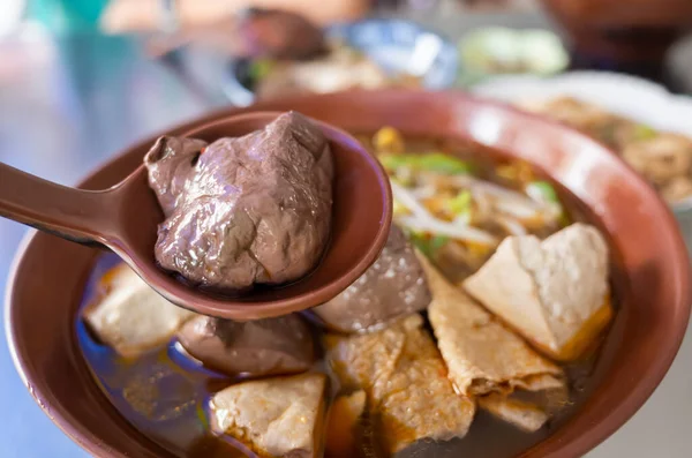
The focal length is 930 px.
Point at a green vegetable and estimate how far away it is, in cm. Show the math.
Position in the image: (425, 163)
Edges: (378, 158), (468, 166)
Apparent span = √((468 - 378)² + (166 - 158)²) = 90 px
Real span ≈ 4.2 cm
Depth = focal length · real span / apparent span = 930 · 4.2 / 90 = 43.4 cm
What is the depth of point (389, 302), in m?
0.357
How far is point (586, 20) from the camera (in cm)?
53.6
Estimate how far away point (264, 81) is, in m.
0.551
